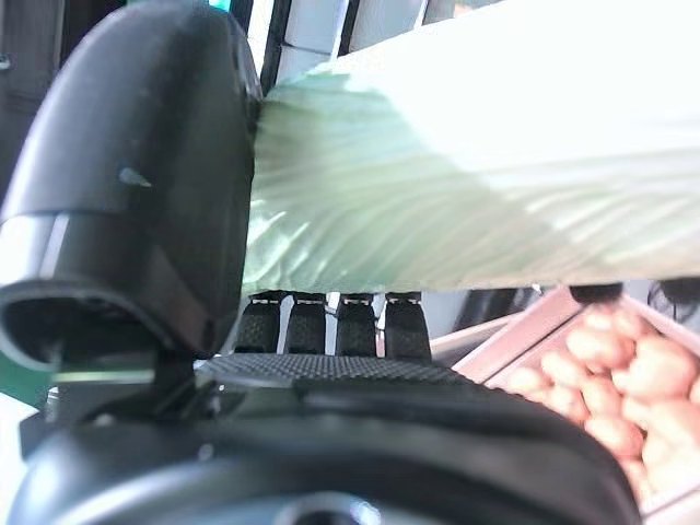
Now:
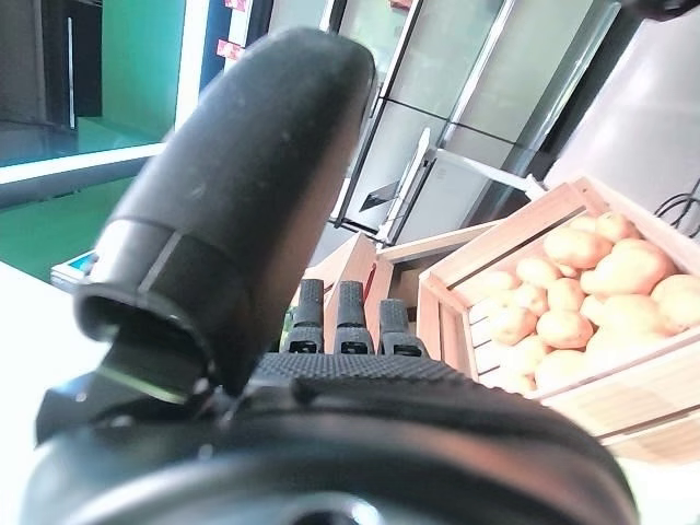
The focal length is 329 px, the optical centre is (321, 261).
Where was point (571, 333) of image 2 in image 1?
[624, 441]
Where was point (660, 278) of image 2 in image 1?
[693, 378]
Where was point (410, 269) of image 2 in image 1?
hidden
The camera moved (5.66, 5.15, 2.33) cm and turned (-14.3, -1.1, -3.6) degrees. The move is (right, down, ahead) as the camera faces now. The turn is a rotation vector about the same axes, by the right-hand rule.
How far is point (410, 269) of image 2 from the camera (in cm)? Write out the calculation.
Same point in image 1: hidden, so can't triangulate
Depth ≈ 82.1 cm
